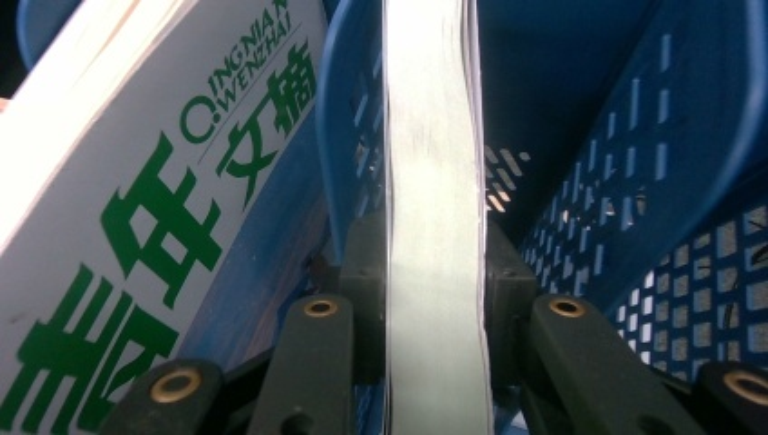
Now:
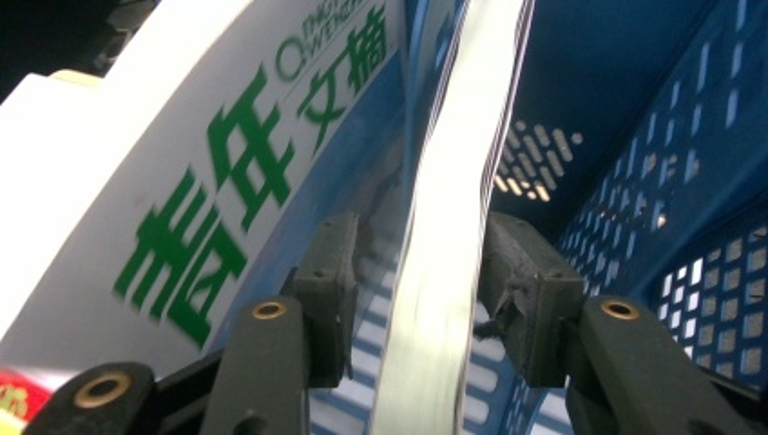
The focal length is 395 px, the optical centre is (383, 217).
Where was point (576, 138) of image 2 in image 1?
[524, 156]
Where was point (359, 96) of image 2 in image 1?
[291, 137]
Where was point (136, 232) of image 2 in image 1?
[17, 356]
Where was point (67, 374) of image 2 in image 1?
out of view
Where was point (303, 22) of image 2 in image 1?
[209, 79]
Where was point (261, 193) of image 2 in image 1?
[185, 262]
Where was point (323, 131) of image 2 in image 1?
[252, 181]
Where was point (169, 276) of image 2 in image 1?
[73, 385]
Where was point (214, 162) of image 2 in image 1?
[116, 249]
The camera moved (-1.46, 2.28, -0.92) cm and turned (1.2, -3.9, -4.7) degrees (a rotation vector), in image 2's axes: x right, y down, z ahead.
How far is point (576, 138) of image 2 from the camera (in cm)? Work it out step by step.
Match in image 1: (524, 156)
Lens distortion: small
With the camera's turn undone = (524, 156) rotated by (-1.2, 3.9, 4.7) degrees = (559, 176)
Parallax in y = 176 - 138 = 38 px
Pixels from centre = 176 - 217 = -41 px
Depth = (focal length * move down - pixels from centre * move ahead) / parallax = (395 * 2.28 - (-41) * (-0.92)) / 38 = (900.6 - 37.72) / 38 = 862.88 / 38 = 22.7 cm
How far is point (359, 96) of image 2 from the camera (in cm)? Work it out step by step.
Match in image 1: (291, 137)
Lens distortion: small
With the camera's turn undone = (291, 137) rotated by (-1.2, 3.9, 4.7) degrees = (326, 140)
Parallax in y = 140 - 96 = 44 px
Pixels from centre = 140 - 217 = -77 px
Depth = (focal length * move down - pixels from centre * move ahead) / parallax = (395 * 2.28 - (-77) * (-0.92)) / 44 = (900.6 - 70.84) / 44 = 829.76 / 44 = 18.9 cm
